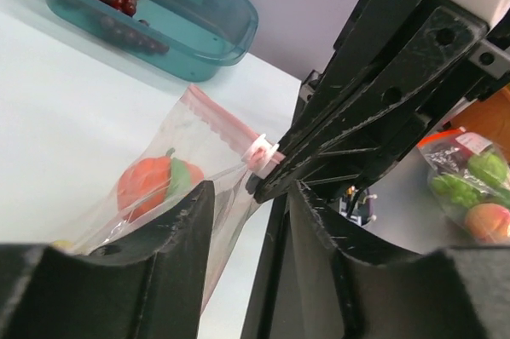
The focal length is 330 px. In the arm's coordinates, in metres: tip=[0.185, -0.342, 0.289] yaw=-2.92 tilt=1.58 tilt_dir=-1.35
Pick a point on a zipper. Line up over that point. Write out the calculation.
Zipper: at (222, 117)
Going straight down, the gripper lands at: (152, 325)
Offset right in the image ~ -0.011 m, after correcting for the viewing angle (in raw pixels, the point is right of the landing spot)
Offset up in the image ~ 0.055 m
Image right, in the arm's axes = (cos(yaw), sin(yaw)) = (cos(-2.92), sin(-2.92)) = (-0.976, -0.220)
Image up, in the arm's axes = (-sin(yaw), cos(yaw)) = (0.220, -0.976)
Move = offset right * image right + offset up * image up = -0.011 * (-0.976, -0.220) + 0.055 * (0.220, -0.976) = (0.023, -0.051) m
Target = tip + move = (0.185, -0.342) + (0.023, -0.051) = (0.208, -0.393) m
Distance to move = sqrt(0.023**2 + (-0.051)**2) = 0.056 m
Lined up before moving (within 0.02 m)? 0.056 >= 0.02, so no
